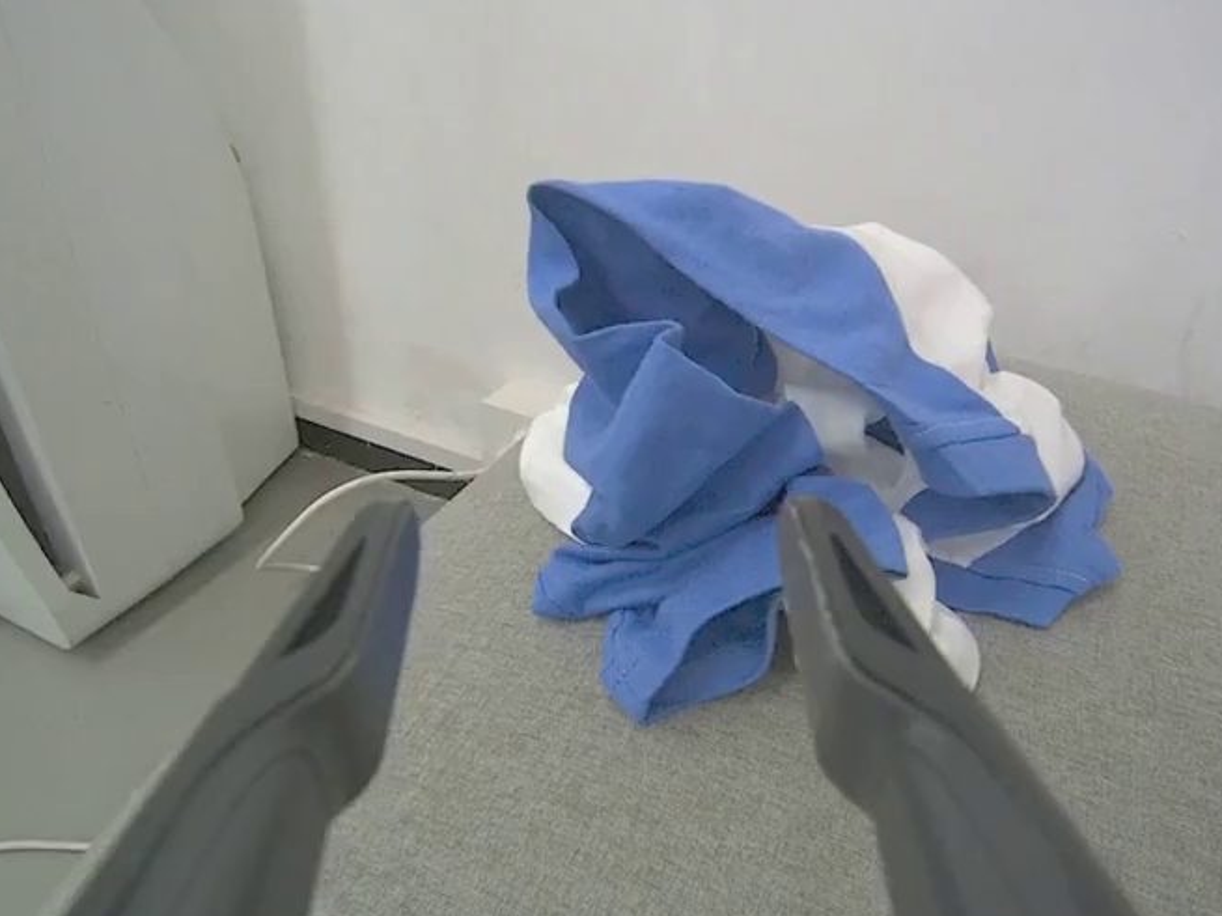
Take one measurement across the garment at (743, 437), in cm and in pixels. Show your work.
Real span ~ 20.8 cm
Opposite edges: (522, 459), (1058, 407)
Span in the image = sqrt((1058 - 522)**2 + (459 - 407)**2) = 539 px
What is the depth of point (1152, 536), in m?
0.336
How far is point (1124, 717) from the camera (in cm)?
26.3
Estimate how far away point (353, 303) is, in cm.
95.4
